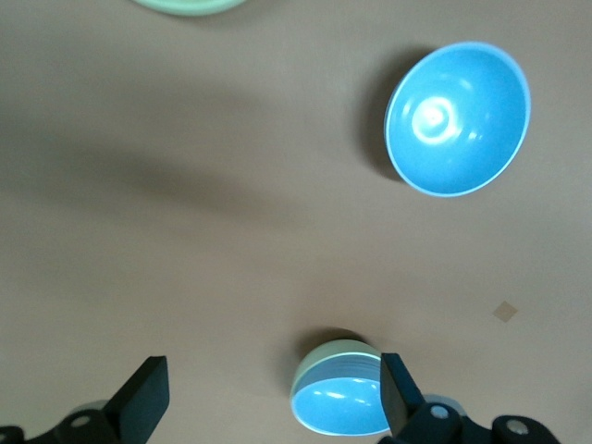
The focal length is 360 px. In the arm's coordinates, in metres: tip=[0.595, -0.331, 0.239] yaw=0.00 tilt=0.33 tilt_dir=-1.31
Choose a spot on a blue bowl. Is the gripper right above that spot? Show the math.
Blue bowl: at (457, 119)
Spot straight below the gripper: (268, 196)
Offset right in the image: about 0.194 m
Offset up in the image: about 0.077 m
Image right, in the arm's axes = (cos(yaw), sin(yaw)) = (cos(0.00), sin(0.00)) = (1.000, 0.000)
Image up, in the arm's axes = (-sin(yaw), cos(yaw)) = (0.000, 1.000)
Move = offset right * image right + offset up * image up = 0.194 * (1.000, 0.000) + 0.077 * (0.000, 1.000) = (0.194, 0.077) m
Target = tip + move = (0.595, -0.331) + (0.194, 0.077) = (0.789, -0.254) m
Distance to move = sqrt(0.194^2 + 0.077^2) = 0.209 m
Lined up (within 0.02 m)? 0.209 >= 0.02, so no
